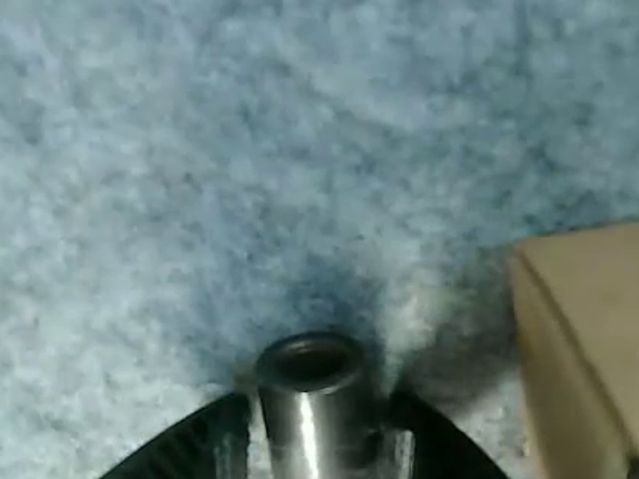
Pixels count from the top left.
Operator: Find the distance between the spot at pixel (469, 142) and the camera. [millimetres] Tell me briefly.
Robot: 97mm.
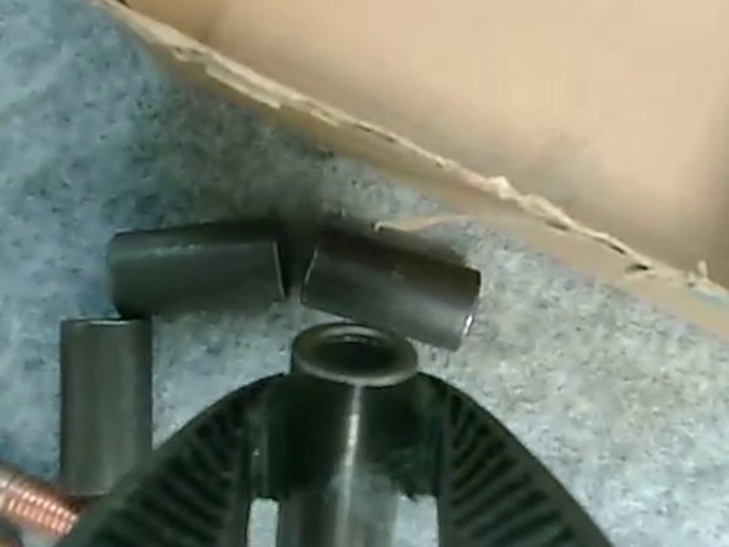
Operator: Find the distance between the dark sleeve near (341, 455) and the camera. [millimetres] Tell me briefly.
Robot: 112mm.
